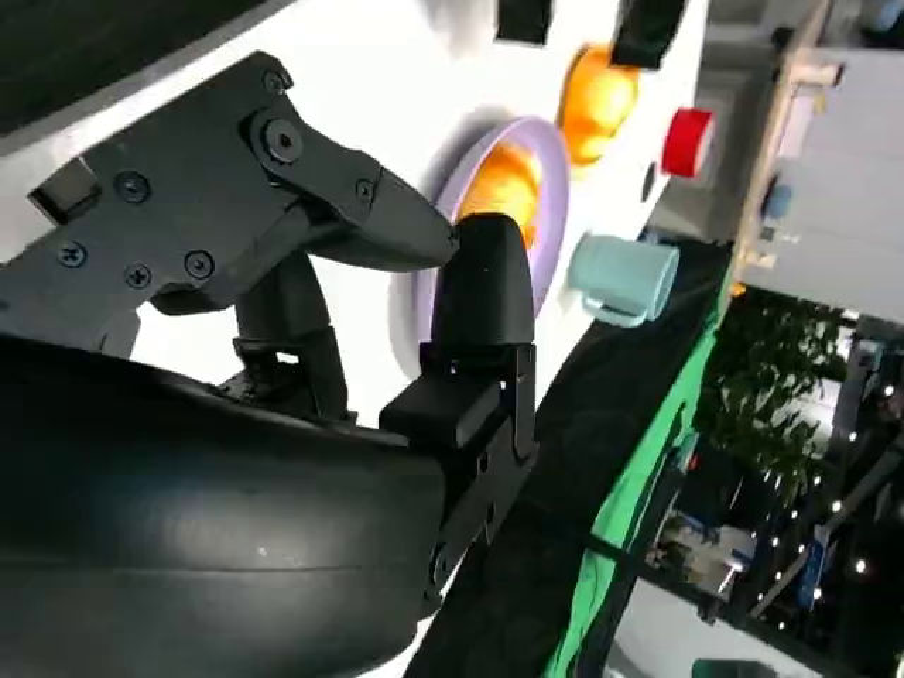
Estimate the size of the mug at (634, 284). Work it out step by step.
Physical size ≈ 11.3 cm
Opposite edges: (570, 273), (670, 291)
Size in pixels = sqrt((670 - 570)^2 + (291 - 273)^2) = 102 px
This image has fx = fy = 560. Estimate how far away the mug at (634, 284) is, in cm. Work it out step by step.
Depth = focal length * physical size / size in pixels = 560 * 11.3 / 102 = 62.0 cm
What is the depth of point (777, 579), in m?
5.07
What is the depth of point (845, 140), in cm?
173.1
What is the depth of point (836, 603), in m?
4.77
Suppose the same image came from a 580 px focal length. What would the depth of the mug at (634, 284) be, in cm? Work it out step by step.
Depth = focal length * physical size / size in pixels = 580 * 11.3 / 102 = 64.3 cm
